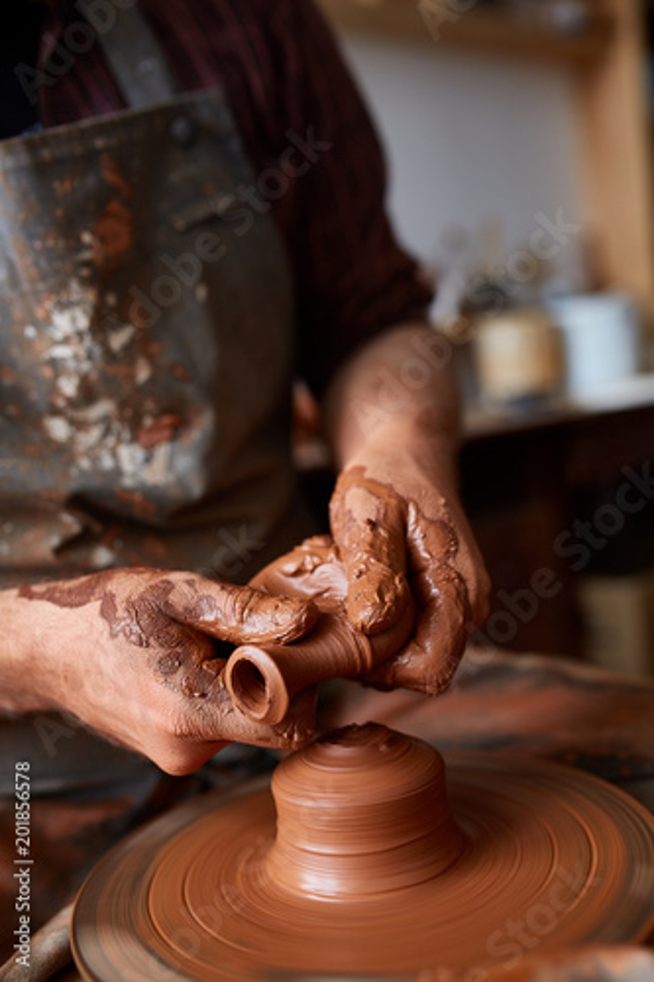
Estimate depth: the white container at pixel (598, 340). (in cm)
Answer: About 171.5cm.
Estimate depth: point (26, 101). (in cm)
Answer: About 78.4cm.
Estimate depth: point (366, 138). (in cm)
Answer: About 91.6cm.
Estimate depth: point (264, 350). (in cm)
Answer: About 83.1cm.
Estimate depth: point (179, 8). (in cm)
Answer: About 84.3cm.
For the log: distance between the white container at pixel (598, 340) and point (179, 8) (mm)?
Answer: About 954mm.
